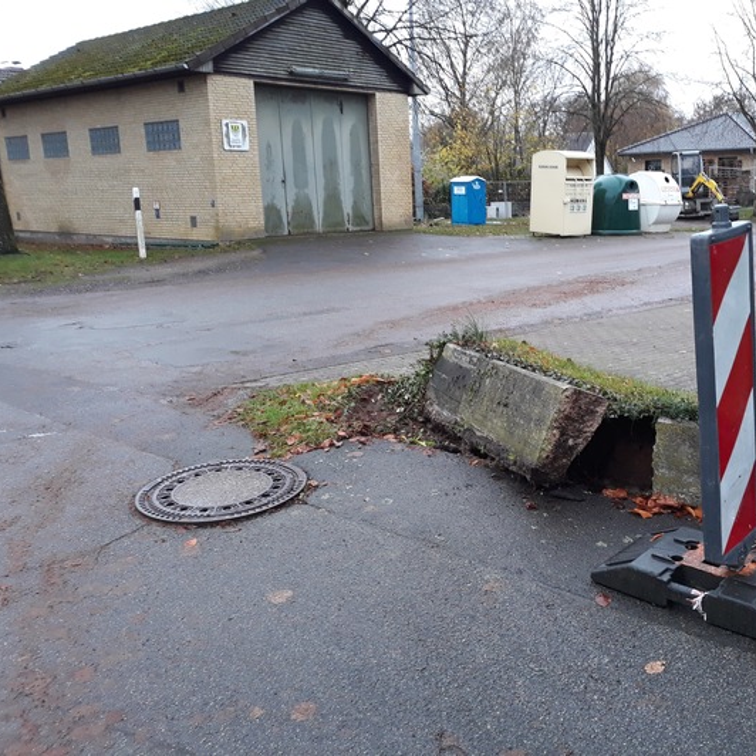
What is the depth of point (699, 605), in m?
3.434
